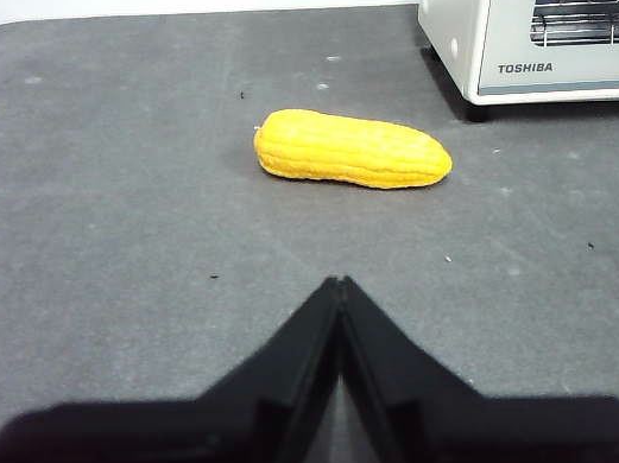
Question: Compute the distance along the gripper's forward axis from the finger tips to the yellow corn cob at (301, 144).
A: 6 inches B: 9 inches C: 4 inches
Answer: B

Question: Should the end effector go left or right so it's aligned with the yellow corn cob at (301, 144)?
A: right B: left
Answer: B

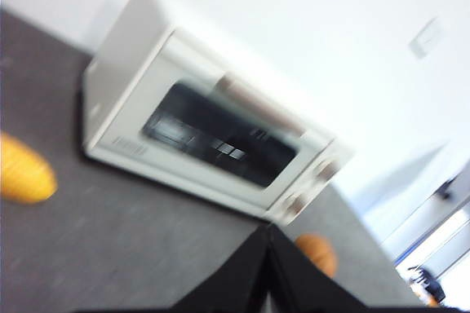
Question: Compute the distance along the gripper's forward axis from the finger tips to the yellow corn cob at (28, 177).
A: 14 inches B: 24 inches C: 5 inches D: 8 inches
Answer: D

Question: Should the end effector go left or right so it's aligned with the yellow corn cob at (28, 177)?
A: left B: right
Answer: A

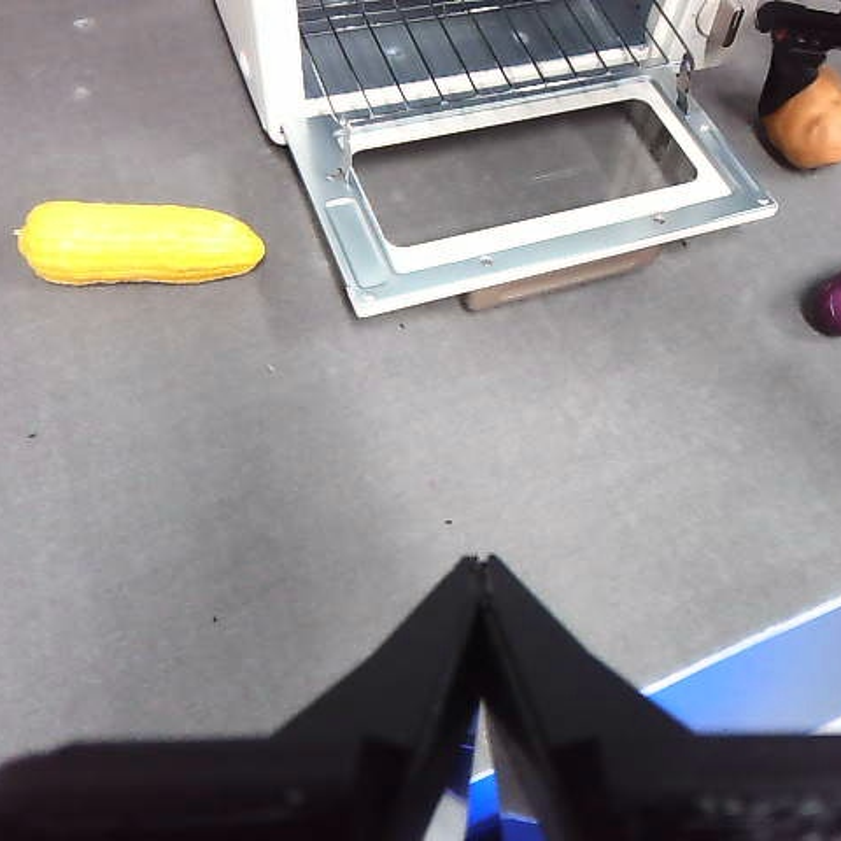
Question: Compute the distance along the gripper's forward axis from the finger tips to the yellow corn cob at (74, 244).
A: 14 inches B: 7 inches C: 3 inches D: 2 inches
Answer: A

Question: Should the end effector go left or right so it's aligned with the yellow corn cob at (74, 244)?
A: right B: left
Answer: B

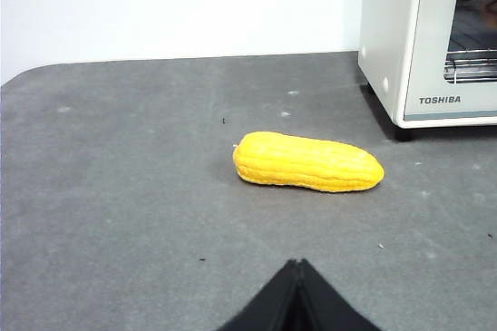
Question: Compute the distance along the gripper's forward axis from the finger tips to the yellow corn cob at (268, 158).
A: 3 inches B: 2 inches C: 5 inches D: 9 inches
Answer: D

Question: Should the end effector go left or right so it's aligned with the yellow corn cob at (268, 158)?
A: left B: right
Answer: A

